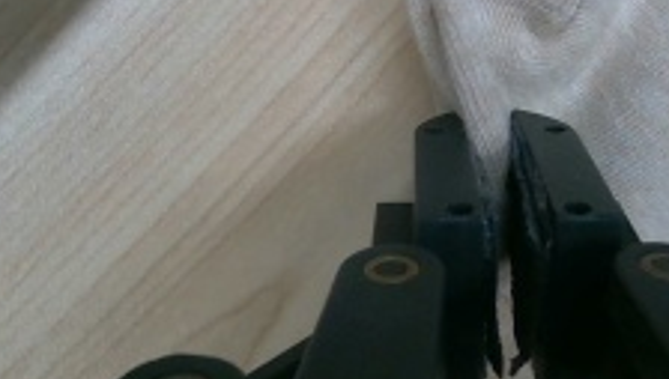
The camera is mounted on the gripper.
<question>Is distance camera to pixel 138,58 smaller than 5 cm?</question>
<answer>Nope.</answer>
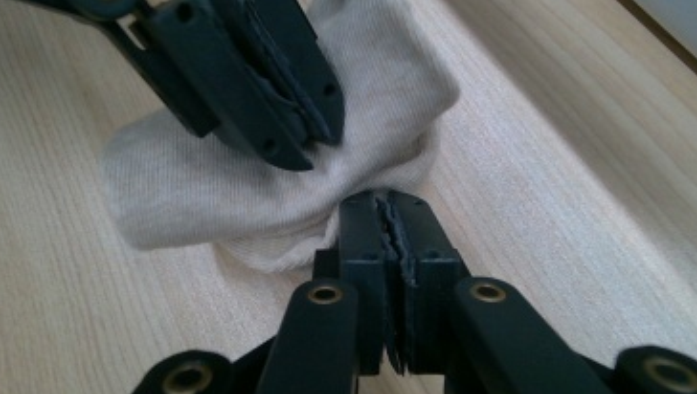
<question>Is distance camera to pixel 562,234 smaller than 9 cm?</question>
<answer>Nope.</answer>
